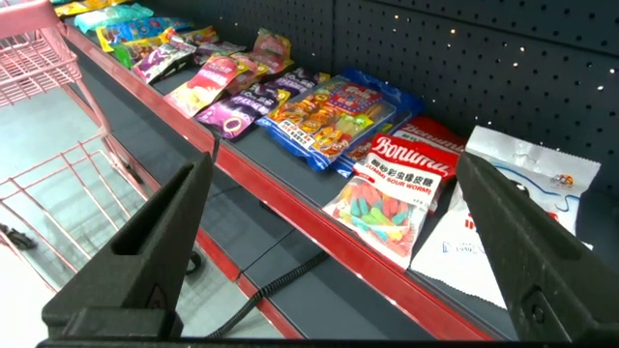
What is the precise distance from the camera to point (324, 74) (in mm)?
650

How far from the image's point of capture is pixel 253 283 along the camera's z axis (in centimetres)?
81.5

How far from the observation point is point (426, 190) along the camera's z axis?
400 mm

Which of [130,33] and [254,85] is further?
[130,33]

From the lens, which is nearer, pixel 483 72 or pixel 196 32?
pixel 483 72

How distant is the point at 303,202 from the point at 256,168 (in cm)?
10.1

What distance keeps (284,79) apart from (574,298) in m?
0.651

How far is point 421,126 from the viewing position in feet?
1.829

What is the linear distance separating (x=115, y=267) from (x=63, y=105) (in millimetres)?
1943

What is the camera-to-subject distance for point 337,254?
42.6 centimetres

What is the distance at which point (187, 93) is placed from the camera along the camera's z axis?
646 millimetres

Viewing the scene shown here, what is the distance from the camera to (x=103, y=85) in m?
1.461

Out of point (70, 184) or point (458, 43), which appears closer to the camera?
point (458, 43)

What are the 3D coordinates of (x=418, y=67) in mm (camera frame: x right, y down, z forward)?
(184, -186, 553)

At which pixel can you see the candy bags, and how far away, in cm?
(338, 111), 53.8 cm

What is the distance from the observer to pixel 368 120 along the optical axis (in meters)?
0.523

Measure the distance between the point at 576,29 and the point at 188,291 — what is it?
98.9 cm

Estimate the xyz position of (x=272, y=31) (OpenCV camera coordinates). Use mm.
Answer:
(-94, -347, 771)
